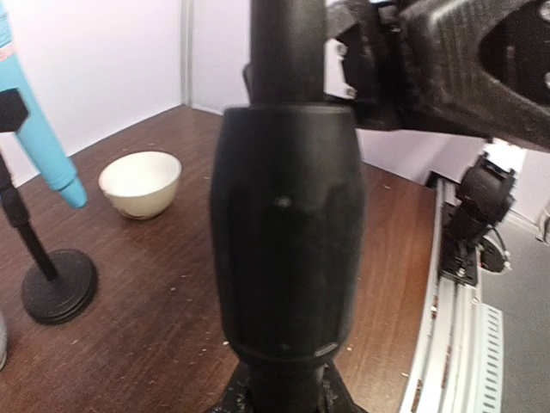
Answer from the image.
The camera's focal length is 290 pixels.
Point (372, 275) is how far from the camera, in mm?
Approximately 360 mm
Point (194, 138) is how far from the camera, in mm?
Approximately 597 mm
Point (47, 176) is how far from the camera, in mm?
Approximately 203 mm
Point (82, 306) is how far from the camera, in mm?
Approximately 260 mm
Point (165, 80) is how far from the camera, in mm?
Approximately 700 mm
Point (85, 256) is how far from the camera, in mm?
Approximately 301 mm
